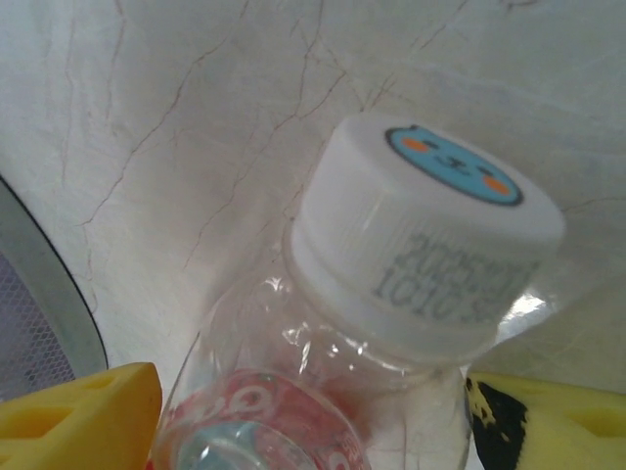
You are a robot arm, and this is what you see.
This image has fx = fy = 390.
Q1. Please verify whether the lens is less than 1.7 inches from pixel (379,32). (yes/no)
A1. No.

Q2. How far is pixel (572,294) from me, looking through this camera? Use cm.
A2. 6.6 centimetres.

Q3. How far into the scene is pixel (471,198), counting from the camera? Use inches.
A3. 2.4 inches.

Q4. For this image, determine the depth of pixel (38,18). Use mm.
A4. 99 millimetres.

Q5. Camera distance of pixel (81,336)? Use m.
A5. 0.192 metres.

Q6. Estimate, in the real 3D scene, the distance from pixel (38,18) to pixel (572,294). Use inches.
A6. 5.4 inches.

